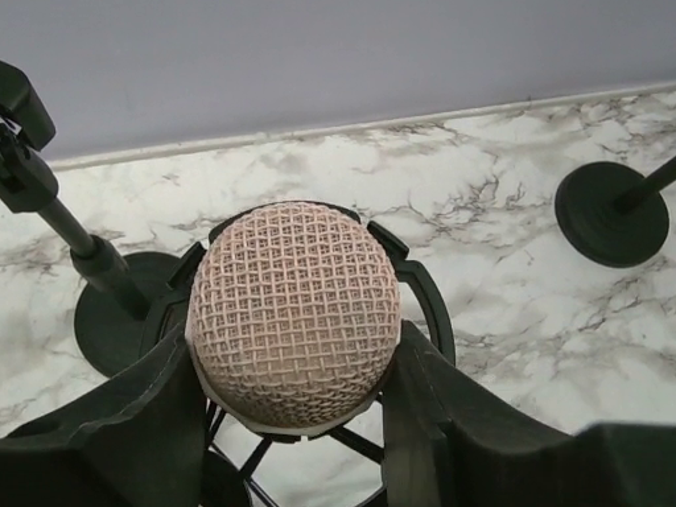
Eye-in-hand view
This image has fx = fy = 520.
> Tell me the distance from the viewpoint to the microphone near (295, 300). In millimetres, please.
113
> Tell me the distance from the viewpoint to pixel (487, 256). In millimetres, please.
480
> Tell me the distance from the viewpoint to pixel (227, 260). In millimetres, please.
116
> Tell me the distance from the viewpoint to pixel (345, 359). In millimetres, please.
111
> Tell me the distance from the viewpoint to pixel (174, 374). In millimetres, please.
98
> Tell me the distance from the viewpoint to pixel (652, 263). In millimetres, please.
500
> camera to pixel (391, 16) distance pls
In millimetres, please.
408
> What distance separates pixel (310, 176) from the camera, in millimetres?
487
